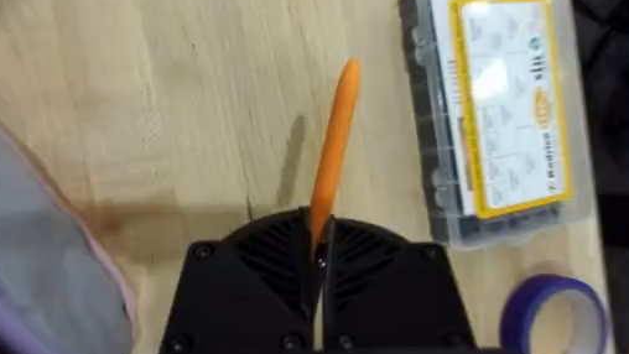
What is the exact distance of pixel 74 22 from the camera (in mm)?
266

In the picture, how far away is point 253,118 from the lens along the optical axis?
303mm

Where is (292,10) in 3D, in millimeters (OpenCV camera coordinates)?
(-15, -115, 313)

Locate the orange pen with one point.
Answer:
(333, 140)

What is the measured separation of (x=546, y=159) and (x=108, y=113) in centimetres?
31.0

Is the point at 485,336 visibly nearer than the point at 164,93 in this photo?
No

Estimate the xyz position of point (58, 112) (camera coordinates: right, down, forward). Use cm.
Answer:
(-14.8, -3.8, 26.3)

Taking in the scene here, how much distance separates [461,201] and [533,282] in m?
0.124

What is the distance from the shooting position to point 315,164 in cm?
31.9

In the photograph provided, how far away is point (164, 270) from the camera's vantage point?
28.4 centimetres

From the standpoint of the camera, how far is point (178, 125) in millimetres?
287

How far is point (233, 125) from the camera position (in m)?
0.299

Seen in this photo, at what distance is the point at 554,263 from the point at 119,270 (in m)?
0.354

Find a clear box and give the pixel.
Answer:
[495, 90]

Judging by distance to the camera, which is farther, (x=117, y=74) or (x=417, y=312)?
(x=117, y=74)

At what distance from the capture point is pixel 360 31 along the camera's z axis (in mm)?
331

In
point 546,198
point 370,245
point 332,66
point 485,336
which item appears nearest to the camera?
point 370,245

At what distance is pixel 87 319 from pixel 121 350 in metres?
0.025

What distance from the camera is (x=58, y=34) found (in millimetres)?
263
